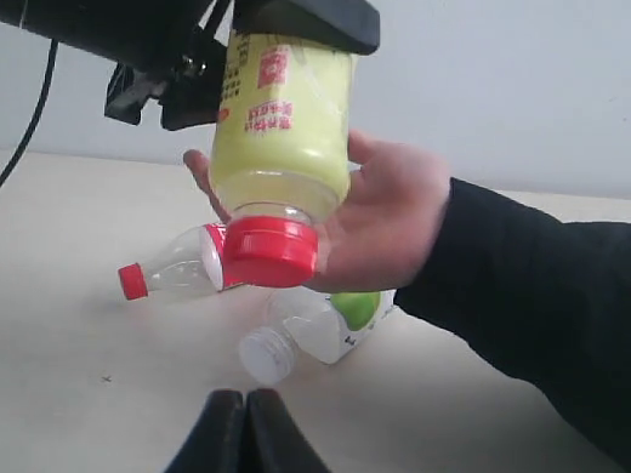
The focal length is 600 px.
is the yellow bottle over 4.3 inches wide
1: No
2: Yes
1: No
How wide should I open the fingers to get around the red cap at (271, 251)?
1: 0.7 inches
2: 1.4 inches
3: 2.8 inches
2: 1.4 inches
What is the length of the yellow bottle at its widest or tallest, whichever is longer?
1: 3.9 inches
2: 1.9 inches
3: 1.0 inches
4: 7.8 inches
1: 3.9 inches
